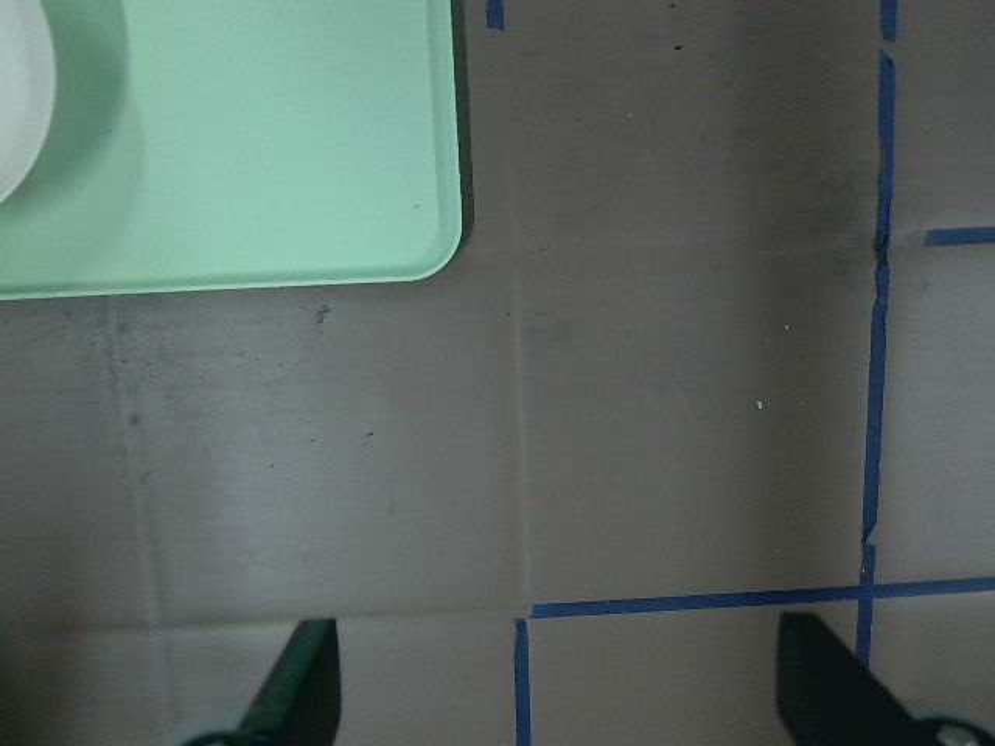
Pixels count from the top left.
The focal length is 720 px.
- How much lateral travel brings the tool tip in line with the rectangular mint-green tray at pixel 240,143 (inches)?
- 6.7 inches left
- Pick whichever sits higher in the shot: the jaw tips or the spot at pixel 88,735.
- the jaw tips
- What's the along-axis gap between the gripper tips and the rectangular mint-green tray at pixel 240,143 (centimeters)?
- 28.5 centimeters
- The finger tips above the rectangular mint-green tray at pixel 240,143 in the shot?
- no
